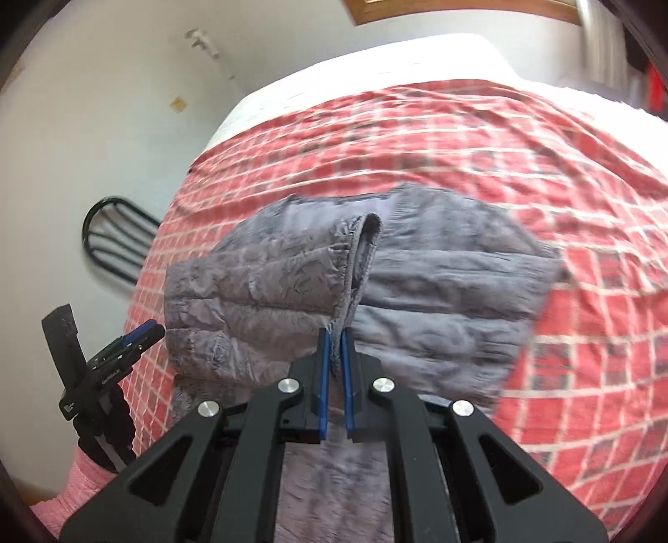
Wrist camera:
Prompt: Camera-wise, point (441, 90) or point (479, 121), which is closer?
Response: Point (479, 121).

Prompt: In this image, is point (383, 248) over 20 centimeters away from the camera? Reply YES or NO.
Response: YES.

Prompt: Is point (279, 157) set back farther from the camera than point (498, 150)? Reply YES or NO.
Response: YES.

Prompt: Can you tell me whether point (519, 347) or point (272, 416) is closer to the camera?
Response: Point (272, 416).

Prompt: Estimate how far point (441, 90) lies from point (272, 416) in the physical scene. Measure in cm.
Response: 52.0 centimeters.

